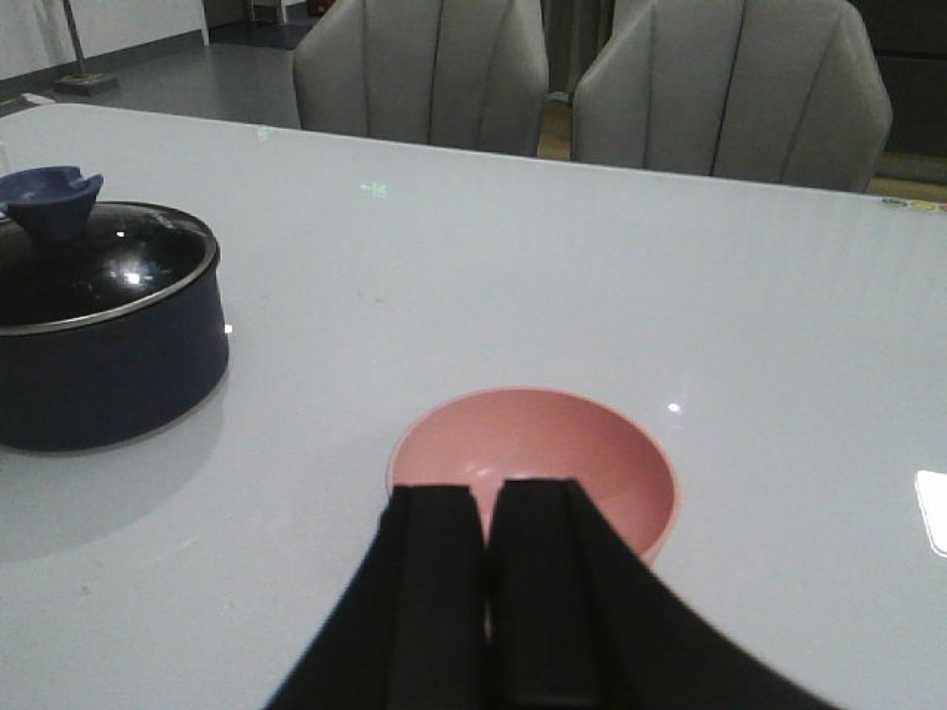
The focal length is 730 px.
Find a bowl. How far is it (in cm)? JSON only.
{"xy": [484, 437], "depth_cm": 39.7}
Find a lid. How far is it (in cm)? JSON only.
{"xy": [136, 252], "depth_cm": 44.3}
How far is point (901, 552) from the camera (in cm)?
38.0
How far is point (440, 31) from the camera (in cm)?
133.5
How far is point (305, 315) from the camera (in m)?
0.569
